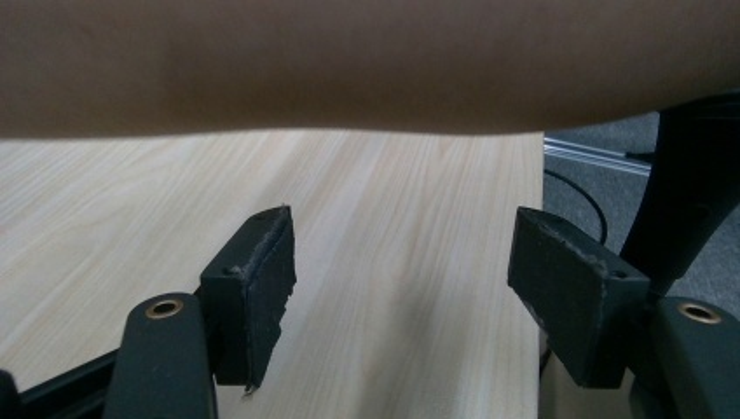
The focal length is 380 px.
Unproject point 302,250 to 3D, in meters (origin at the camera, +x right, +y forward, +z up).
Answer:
(-0.035, 0.204, -0.023)

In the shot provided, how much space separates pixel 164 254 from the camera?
0.200 metres

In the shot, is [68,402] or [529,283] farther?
[529,283]

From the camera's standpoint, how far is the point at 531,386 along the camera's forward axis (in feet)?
0.525

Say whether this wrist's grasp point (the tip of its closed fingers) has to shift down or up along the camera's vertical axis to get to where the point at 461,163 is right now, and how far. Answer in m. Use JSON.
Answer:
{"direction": "up", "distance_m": 0.037}

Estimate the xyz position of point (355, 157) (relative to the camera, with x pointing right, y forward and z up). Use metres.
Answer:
(-0.009, 0.253, 0.034)

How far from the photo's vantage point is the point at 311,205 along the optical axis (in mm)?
225

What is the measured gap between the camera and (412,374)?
0.533 feet

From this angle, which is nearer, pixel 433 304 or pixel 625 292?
pixel 625 292

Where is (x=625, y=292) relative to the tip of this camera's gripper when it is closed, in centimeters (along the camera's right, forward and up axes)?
(3.6, -4.5, -0.9)

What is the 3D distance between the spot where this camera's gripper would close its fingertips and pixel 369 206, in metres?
0.114

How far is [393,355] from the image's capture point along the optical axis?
16.8 centimetres

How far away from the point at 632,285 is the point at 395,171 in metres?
0.185

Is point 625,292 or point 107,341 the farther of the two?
point 107,341

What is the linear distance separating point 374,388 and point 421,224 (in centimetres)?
9.3

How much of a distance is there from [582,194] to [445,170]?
42.24 inches

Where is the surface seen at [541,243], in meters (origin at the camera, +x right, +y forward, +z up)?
(0.040, 0.088, -0.008)

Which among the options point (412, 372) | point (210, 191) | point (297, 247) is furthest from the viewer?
point (210, 191)

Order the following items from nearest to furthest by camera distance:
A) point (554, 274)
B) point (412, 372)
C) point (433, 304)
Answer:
point (554, 274)
point (412, 372)
point (433, 304)

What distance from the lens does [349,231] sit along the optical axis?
0.700ft

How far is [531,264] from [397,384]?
9.5 centimetres

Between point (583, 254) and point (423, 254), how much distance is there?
13.1cm

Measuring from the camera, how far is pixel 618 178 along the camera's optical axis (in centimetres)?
118.2

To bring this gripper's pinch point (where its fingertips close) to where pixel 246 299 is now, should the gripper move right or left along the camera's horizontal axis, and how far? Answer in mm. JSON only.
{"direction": "left", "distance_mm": 34}

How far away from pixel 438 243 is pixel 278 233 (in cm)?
13.3

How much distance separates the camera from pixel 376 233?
21.2cm

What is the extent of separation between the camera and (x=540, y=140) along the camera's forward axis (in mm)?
272
